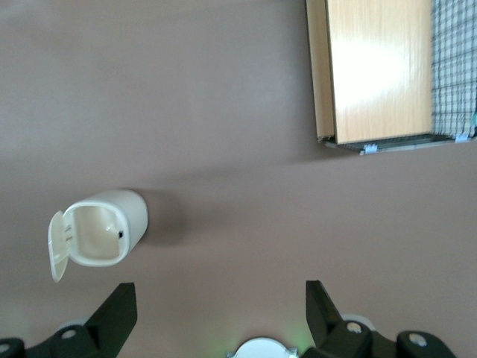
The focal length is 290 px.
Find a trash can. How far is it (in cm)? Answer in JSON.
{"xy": [98, 230], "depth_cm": 57.7}
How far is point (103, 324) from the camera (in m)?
0.11
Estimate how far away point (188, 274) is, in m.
0.72
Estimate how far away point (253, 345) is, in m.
0.73
